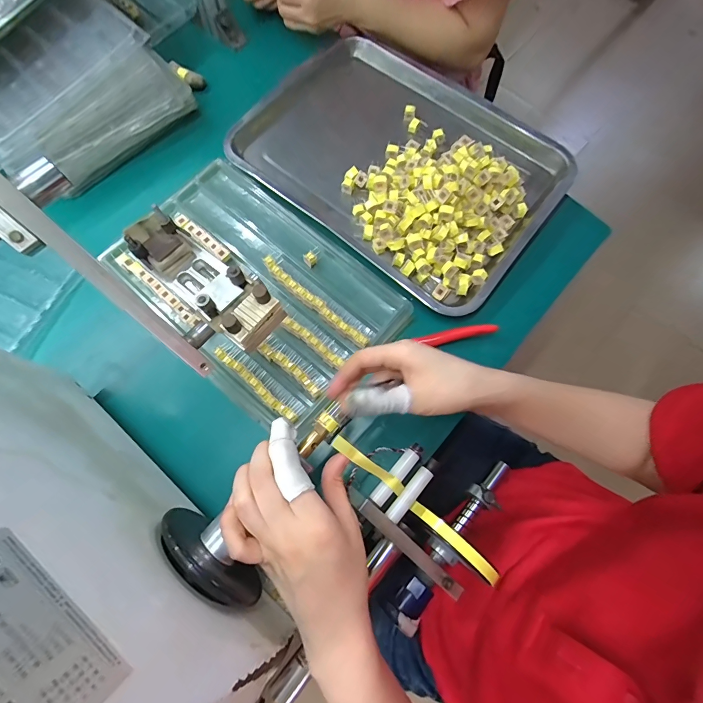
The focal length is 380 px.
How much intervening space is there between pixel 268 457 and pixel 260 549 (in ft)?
0.200

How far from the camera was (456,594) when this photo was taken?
32.1cm

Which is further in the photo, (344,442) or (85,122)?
(85,122)

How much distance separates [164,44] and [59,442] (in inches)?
23.15

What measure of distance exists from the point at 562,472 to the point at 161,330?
48.2cm

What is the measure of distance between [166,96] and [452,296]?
0.419 meters

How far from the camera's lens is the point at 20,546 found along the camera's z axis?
0.159 m

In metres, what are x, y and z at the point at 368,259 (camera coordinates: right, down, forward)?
(0.020, -0.107, 0.442)

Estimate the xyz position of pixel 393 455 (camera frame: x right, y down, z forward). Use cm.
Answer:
(3.8, 9.5, 34.6)

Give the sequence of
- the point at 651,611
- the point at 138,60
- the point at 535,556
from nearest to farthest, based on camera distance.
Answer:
the point at 651,611 → the point at 535,556 → the point at 138,60

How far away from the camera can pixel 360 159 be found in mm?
499

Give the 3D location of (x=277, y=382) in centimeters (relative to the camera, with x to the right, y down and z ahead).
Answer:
(-8.1, 3.4, 41.6)

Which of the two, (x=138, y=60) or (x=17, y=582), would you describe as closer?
(x=17, y=582)

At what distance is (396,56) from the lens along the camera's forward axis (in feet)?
1.709

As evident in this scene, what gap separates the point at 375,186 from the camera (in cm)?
45.8

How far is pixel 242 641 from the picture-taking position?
228mm

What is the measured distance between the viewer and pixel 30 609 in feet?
0.456

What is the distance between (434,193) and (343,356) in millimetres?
212

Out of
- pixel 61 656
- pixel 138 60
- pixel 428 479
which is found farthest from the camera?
pixel 138 60

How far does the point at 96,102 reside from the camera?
436mm

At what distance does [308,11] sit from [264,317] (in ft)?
1.542

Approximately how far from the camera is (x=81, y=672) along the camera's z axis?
134mm

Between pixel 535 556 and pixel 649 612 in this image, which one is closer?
pixel 649 612
